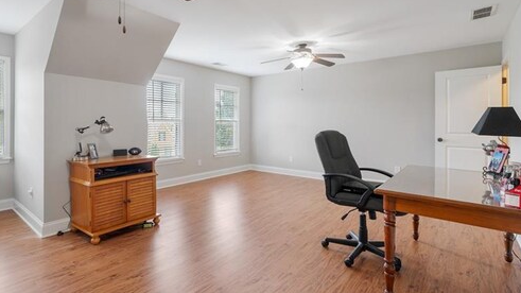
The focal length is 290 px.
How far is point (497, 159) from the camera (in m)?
2.170
